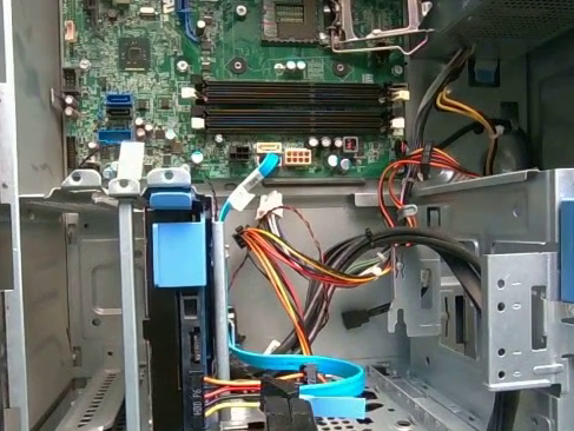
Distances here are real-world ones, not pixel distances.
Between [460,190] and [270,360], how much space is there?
0.149 m

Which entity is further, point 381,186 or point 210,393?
point 381,186

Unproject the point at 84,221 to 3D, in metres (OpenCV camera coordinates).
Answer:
(-0.145, 0.005, 0.324)

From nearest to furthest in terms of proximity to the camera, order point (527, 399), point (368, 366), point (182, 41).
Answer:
1. point (527, 399)
2. point (182, 41)
3. point (368, 366)

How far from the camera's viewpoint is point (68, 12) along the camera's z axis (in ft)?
1.025

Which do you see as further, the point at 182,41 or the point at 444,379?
the point at 182,41

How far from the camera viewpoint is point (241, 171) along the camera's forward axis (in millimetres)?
332

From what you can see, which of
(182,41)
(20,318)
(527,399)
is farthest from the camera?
(182,41)

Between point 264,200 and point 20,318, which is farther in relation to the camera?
point 264,200

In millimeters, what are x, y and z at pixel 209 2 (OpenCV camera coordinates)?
(-55, -150, 332)

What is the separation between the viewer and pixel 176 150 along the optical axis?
1.056 feet

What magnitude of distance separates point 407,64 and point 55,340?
316 mm

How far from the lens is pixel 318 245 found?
13.94 inches

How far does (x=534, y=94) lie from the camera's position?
0.380 meters

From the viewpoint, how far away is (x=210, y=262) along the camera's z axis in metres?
0.196

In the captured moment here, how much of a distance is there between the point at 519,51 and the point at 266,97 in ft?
0.641

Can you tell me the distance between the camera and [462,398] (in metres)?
0.287

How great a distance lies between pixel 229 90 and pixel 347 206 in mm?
122

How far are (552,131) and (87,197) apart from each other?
331mm

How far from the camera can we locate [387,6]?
1.164 ft

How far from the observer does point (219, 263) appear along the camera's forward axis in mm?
198

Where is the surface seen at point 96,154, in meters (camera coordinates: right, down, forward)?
(-0.130, -0.041, 0.312)

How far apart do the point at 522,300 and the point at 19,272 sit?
208 mm
